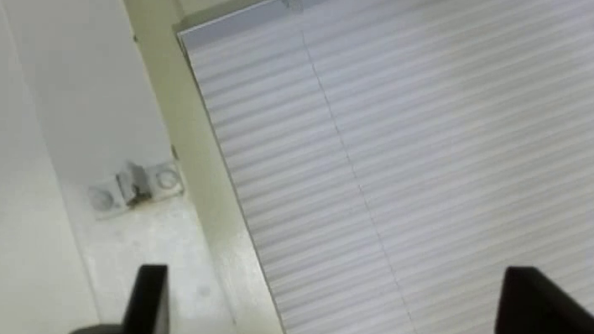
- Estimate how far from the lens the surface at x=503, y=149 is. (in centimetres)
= 79.0
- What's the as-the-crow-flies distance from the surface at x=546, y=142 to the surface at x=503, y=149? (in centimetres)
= 5.3
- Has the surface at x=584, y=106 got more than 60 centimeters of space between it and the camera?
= yes
